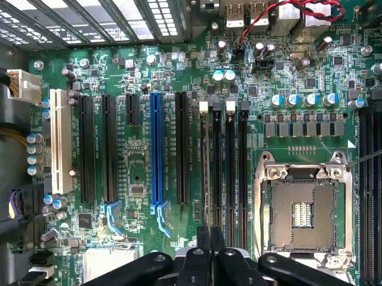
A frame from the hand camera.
Input: Which sits in front relative to the camera, the spot at pixel x=117, y=19 or the spot at pixel x=190, y=96? Tell me briefly.
Output: The spot at pixel x=117, y=19, it seems.
Input: In three-dimensional space, how far apart are the spot at pixel x=367, y=46 and the empty processor socket at x=301, y=208? Answer in a sentence.
Output: They're about 138 millimeters apart.
Input: Looking at this photo, what's the depth of the spot at pixel x=367, y=46? Tell me briefly.
Output: Estimated at 181 millimeters.
Input: Would the empty processor socket at x=301, y=208 be more than 94 millimeters from the camera in this shot? Return a boolean.
Output: True
Input: What distance is the spot at pixel x=62, y=41 from the camera at? Tell me briefly.
Output: 191 millimeters.
